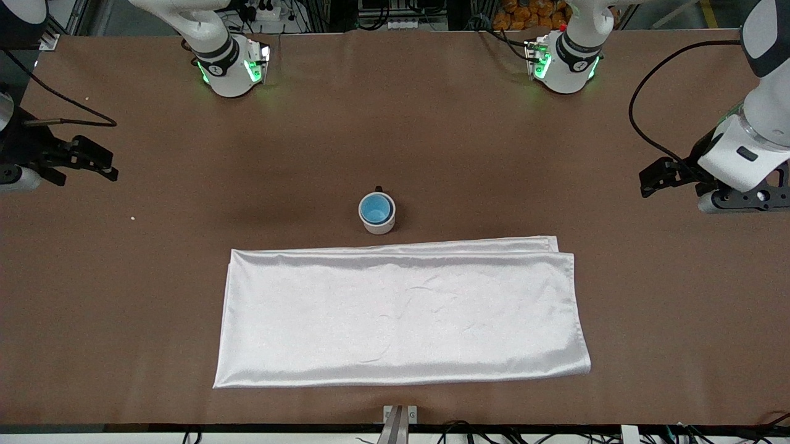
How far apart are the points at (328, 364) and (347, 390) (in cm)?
7.4
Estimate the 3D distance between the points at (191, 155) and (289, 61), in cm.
42.8
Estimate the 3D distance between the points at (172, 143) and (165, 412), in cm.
74.2
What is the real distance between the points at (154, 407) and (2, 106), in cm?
75.4
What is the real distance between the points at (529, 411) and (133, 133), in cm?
135.3
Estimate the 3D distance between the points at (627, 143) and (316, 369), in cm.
106.8
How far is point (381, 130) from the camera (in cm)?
122.3
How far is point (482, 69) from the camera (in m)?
1.291
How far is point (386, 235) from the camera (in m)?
1.102
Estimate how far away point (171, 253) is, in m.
1.107
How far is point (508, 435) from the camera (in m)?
0.946
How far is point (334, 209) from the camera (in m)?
1.141
